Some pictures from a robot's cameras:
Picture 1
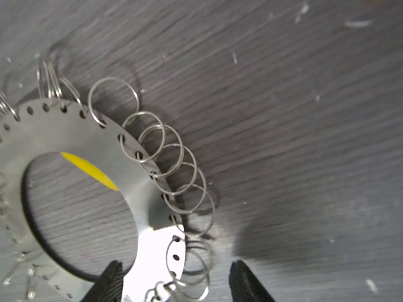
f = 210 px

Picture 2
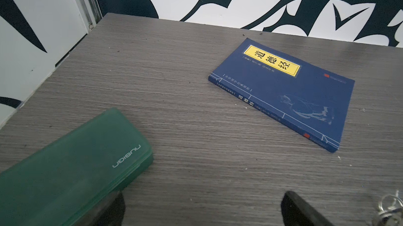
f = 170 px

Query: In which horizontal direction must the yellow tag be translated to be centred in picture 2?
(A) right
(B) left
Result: (B) left
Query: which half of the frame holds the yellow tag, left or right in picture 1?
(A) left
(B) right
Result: (A) left
